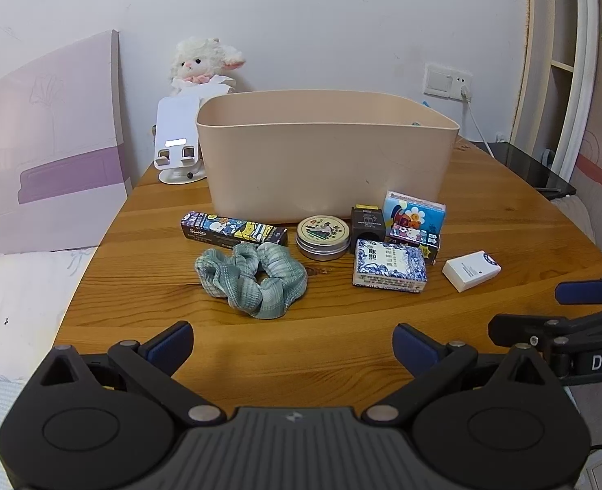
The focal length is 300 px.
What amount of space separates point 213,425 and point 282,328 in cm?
17.5

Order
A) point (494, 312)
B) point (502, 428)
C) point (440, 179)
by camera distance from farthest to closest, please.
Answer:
point (440, 179)
point (494, 312)
point (502, 428)

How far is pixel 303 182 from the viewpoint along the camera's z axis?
29.9 cm

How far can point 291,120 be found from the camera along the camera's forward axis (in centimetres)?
44.3

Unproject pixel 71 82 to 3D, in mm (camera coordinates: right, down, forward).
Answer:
(-542, -394, 487)

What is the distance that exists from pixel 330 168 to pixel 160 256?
197mm

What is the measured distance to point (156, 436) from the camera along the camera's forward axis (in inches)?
1.85

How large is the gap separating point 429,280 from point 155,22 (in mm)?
763

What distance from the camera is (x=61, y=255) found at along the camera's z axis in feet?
2.147

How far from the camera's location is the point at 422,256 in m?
0.268

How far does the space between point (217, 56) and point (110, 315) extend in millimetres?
544

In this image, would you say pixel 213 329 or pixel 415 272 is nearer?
pixel 213 329

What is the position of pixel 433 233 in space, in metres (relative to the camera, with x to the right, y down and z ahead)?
(0.137, -0.012, 0.292)

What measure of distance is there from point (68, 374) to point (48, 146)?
785 millimetres

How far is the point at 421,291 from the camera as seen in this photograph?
0.832 feet

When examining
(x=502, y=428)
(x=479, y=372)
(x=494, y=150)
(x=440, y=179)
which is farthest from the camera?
(x=494, y=150)

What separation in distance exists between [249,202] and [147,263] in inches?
4.95

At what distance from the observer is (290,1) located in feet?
1.762

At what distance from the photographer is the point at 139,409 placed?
54 mm

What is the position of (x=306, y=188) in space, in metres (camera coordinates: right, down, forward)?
(0.006, -0.057, 0.305)

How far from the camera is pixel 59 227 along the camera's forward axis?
0.641m

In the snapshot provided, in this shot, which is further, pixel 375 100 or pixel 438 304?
pixel 375 100

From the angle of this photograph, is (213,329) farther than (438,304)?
No
